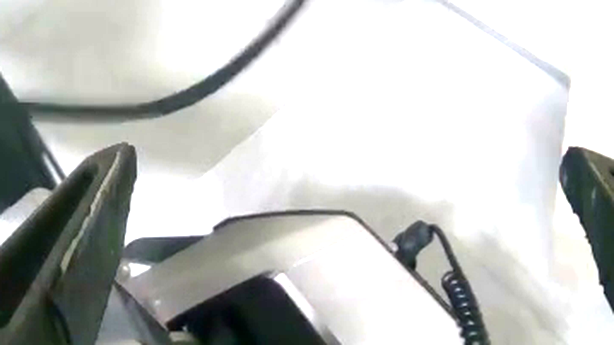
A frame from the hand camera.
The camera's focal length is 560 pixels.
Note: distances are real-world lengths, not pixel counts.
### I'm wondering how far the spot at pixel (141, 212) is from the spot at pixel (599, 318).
Approx. 64.9 cm.

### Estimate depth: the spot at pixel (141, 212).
Approx. 87.0 cm.

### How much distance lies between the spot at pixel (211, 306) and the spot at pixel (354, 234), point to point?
Approx. 16.9 cm.

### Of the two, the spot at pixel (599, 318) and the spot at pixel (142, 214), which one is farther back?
The spot at pixel (142, 214).

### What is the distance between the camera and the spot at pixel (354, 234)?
Approx. 57.9 cm.

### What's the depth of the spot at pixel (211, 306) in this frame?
Approx. 58.9 cm.

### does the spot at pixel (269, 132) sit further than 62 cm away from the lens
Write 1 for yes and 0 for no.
1

